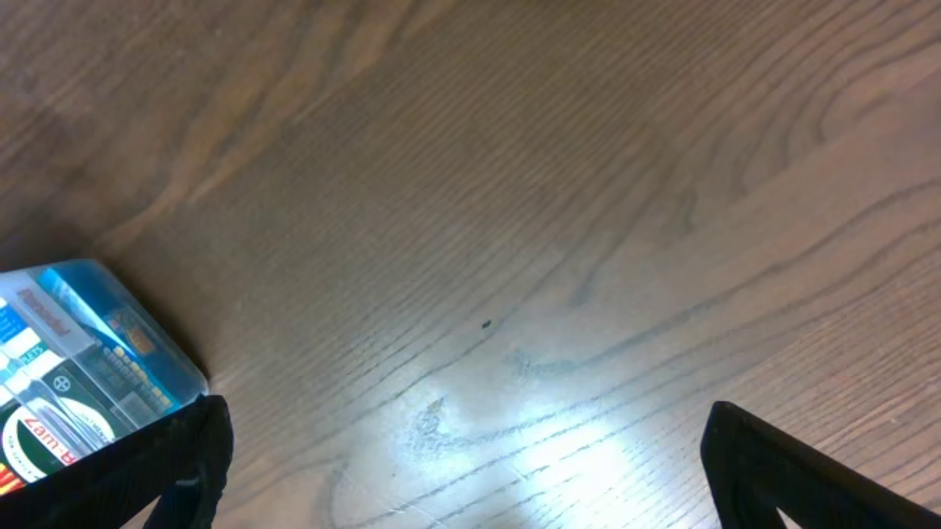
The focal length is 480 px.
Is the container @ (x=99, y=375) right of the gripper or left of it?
left

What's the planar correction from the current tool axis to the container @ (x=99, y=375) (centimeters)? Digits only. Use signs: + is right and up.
-18.9, -8.3

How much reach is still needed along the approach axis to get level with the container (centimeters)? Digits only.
12.4

